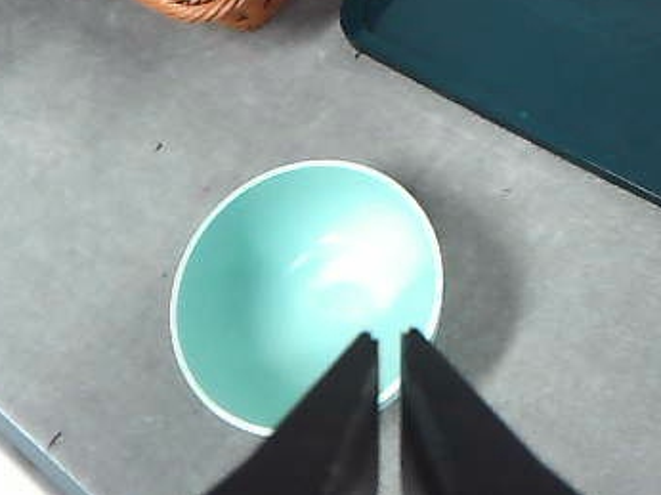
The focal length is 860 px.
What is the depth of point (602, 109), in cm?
42.0
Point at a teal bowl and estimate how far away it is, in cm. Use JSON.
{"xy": [318, 255], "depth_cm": 41.7}
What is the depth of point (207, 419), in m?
0.41
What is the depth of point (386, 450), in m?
0.38
